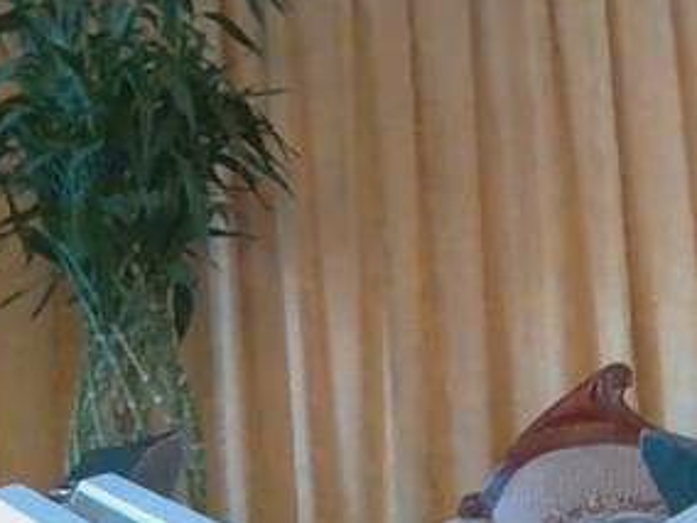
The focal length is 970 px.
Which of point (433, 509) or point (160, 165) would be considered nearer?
point (160, 165)

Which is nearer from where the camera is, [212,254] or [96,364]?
[96,364]

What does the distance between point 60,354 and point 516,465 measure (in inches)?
56.56

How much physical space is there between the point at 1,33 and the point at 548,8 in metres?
1.39

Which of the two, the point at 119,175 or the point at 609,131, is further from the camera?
the point at 609,131

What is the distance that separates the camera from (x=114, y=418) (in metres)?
2.07

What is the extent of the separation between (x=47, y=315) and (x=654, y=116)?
1776mm

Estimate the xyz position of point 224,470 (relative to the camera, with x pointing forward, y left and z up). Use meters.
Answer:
(2.714, 0.344, -0.578)

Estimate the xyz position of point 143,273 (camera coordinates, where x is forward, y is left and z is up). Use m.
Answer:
(2.074, 0.437, -0.024)

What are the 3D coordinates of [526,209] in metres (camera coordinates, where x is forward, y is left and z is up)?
(2.555, -0.474, 0.139)

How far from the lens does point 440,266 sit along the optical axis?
2605 millimetres

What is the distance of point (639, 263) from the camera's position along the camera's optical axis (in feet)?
8.15

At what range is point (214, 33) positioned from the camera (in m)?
2.75

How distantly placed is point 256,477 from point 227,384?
27.0 cm

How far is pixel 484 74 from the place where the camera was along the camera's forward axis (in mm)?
2591

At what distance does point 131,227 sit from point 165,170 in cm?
13.8

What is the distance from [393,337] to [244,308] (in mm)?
433

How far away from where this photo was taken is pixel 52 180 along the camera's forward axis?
78.12 inches

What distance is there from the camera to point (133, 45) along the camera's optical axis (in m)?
2.01

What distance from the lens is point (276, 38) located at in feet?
8.94

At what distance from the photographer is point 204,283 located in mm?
2733
